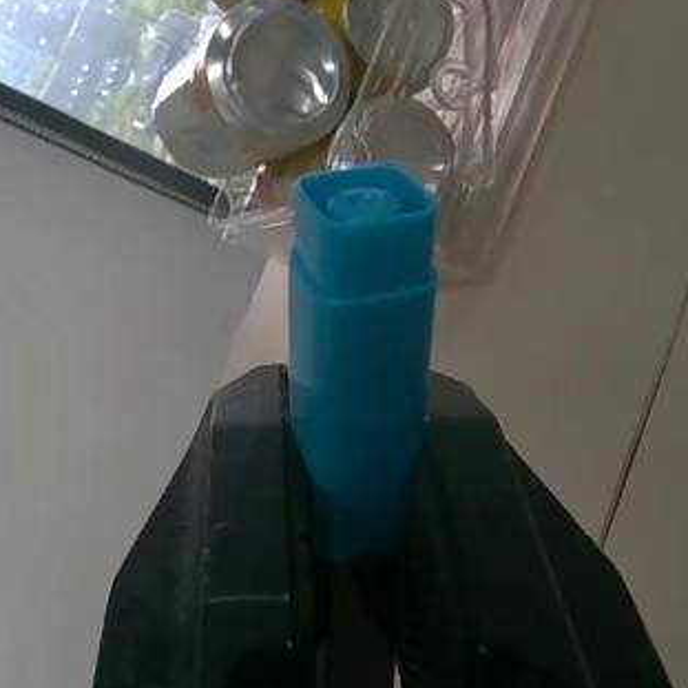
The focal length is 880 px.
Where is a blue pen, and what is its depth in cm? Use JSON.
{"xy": [361, 341], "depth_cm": 6.7}
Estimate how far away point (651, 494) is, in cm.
22.9
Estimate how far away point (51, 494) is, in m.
0.649
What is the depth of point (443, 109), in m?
0.337
